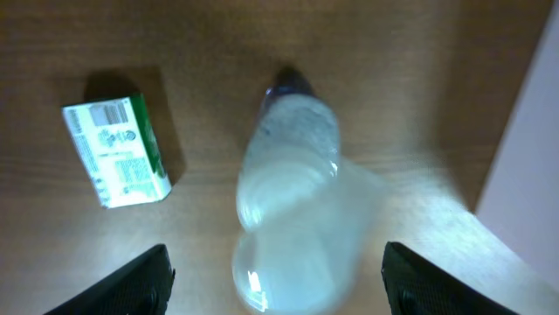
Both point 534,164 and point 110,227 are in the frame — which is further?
point 110,227

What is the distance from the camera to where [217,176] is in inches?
10.14

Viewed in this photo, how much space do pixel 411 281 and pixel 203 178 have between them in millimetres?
212

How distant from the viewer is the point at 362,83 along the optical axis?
225mm

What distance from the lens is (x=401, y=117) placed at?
23.4 cm

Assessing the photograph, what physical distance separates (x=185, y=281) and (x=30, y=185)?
176 millimetres

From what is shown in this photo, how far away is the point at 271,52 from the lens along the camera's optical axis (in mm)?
217

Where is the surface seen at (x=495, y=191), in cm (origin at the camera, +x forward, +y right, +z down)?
(23.8, 18.1, 2.8)

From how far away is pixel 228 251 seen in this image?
29.0 centimetres

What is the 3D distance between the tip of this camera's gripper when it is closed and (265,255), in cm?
3.4

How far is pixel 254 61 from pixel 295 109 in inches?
4.16

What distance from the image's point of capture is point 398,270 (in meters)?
0.084

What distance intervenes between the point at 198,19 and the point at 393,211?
9.23 inches

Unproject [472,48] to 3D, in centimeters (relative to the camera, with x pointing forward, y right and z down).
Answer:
(21.3, 14.5, -8.3)

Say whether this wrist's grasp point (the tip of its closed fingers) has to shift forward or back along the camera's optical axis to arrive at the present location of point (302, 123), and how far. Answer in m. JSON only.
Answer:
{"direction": "forward", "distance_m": 0.036}

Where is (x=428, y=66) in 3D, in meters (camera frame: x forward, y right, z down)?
(0.219, 0.114, -0.072)

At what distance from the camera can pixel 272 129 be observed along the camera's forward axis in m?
0.130

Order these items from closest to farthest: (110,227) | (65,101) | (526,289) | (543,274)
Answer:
(543,274)
(65,101)
(110,227)
(526,289)

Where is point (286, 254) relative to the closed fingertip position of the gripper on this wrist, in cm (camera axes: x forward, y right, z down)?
(3.3, 0.3, 1.0)

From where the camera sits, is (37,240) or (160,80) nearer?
(160,80)

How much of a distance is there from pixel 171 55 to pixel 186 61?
0.47 inches

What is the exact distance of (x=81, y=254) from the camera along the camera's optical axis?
29.5 centimetres

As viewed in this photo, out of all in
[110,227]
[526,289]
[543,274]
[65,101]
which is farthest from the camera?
[526,289]

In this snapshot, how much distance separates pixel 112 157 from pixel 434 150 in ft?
0.877

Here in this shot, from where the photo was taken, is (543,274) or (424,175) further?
(424,175)

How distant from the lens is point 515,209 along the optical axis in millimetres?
216

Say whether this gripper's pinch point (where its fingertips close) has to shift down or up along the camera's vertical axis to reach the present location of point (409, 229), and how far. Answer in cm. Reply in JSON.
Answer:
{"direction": "down", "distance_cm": 3.6}
